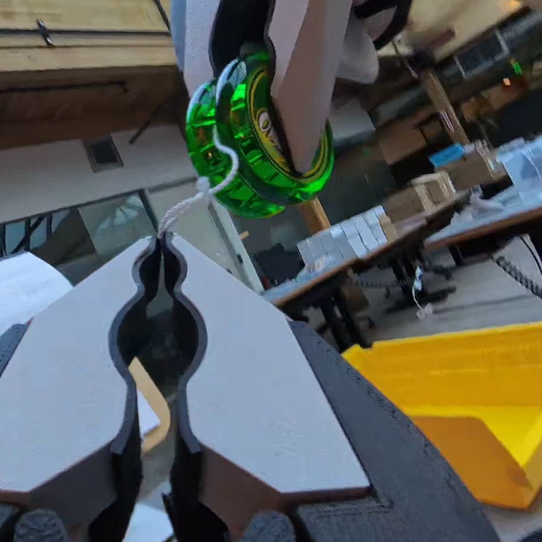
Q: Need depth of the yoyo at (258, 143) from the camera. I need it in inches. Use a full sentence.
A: Relative to the camera, the yoyo at (258, 143) sits at a depth of 6 in.
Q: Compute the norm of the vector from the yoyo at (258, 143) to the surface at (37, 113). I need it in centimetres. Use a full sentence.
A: The surface at (37, 113) lies at a distance from the yoyo at (258, 143) of about 519 cm.
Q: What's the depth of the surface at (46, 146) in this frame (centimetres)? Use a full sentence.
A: Relative to the camera, the surface at (46, 146) sits at a depth of 452 cm.
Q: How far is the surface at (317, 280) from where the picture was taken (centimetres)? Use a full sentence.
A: Relative to the camera, the surface at (317, 280) sits at a depth of 294 cm.
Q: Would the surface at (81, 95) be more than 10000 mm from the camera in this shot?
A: nope
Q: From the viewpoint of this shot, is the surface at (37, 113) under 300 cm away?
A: nope
